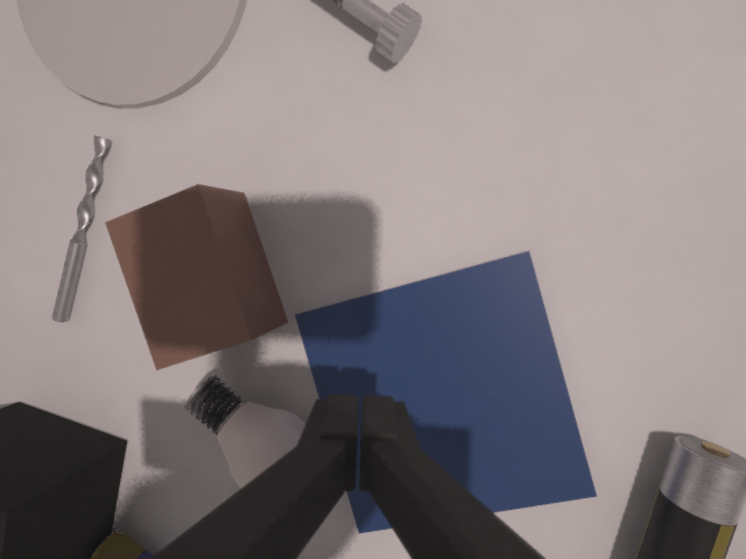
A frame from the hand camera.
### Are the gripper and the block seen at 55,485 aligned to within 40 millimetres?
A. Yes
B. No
B.

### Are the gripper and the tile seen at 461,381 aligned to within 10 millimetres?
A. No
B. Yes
A.

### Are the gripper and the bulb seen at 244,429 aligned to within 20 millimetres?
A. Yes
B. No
B.

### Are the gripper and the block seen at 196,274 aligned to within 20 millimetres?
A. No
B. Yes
A.

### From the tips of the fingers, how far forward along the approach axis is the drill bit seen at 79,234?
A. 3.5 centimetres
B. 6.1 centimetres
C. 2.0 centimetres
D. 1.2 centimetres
B.

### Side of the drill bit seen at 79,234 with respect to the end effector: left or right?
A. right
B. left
B.

